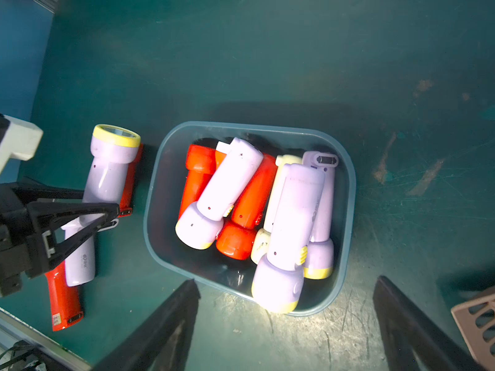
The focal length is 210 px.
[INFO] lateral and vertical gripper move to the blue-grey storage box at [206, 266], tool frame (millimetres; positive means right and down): [-90, 105]
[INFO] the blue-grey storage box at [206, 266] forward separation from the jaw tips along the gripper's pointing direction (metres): 0.113
